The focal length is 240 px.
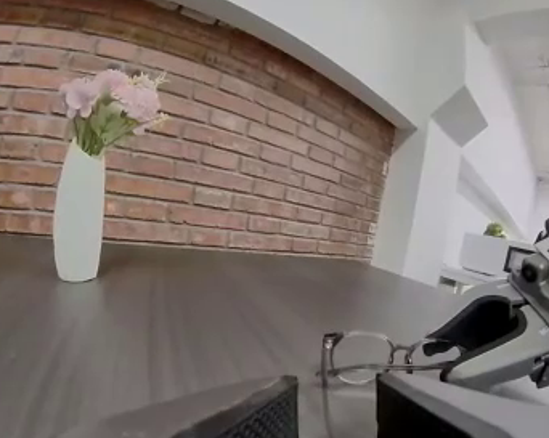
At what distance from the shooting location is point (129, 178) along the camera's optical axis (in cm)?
65.2

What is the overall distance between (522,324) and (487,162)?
2.123 meters

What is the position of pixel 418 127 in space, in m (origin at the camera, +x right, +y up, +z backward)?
(0.664, 0.468, -1.012)

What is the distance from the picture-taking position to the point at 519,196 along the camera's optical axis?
7.456 feet

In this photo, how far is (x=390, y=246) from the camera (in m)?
1.051

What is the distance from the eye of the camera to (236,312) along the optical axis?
1.048 ft

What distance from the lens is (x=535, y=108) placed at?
201.3 centimetres

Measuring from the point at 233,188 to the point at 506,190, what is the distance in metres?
2.831

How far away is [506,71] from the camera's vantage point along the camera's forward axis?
175.8cm

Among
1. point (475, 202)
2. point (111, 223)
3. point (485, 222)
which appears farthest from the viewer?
point (485, 222)

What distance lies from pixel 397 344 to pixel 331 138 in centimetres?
85.6

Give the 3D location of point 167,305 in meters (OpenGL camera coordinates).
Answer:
(-0.146, -0.111, -0.311)

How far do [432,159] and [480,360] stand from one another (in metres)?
1.146

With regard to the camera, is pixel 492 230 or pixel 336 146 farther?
pixel 492 230

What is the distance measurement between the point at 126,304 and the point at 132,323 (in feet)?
0.185

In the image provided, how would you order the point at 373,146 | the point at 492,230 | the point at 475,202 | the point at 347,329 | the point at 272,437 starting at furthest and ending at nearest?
the point at 475,202 → the point at 492,230 → the point at 373,146 → the point at 347,329 → the point at 272,437

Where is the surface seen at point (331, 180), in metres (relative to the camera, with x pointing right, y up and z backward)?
(0.228, 0.162, -0.976)

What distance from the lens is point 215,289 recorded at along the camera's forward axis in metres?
0.401

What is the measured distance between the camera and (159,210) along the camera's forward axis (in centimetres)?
69.6

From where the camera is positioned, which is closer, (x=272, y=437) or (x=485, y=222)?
(x=272, y=437)

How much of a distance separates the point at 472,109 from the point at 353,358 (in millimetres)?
1329

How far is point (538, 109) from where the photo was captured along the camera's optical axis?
78.67 inches

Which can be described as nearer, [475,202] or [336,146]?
[336,146]
